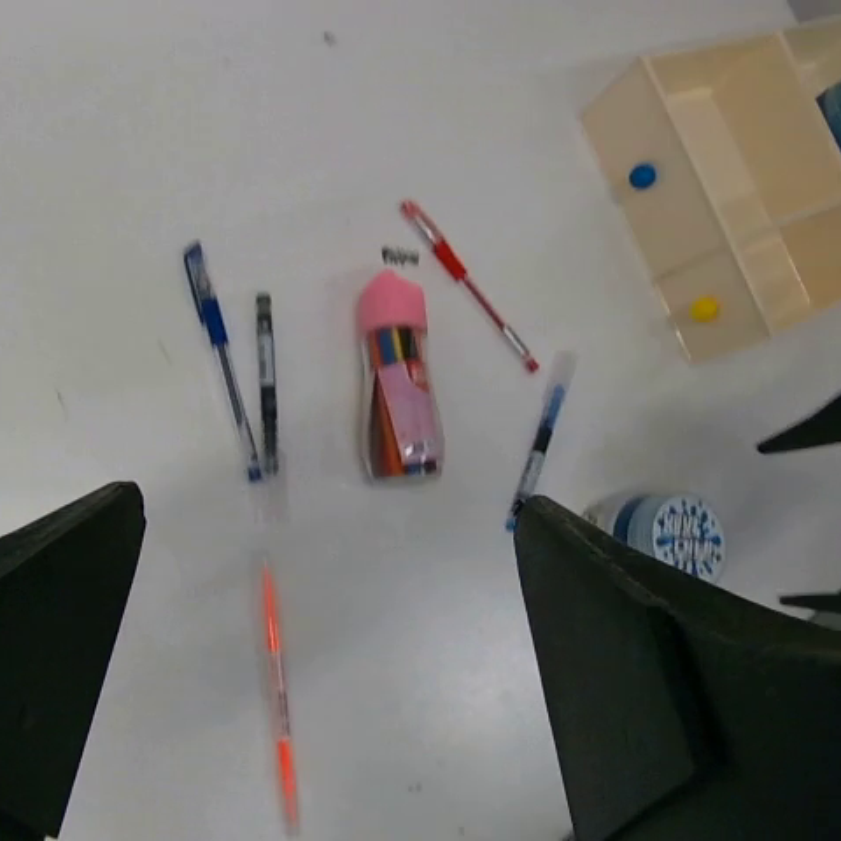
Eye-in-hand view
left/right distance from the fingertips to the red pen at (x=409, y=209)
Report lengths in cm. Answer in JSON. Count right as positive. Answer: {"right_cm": 4.3}
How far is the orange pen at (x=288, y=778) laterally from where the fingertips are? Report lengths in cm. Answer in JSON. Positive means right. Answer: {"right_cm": -2.9}
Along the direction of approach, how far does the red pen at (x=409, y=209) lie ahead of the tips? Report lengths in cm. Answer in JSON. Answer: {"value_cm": 33.9}
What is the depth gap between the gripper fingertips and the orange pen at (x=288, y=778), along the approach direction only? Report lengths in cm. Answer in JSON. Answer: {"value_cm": 0.8}
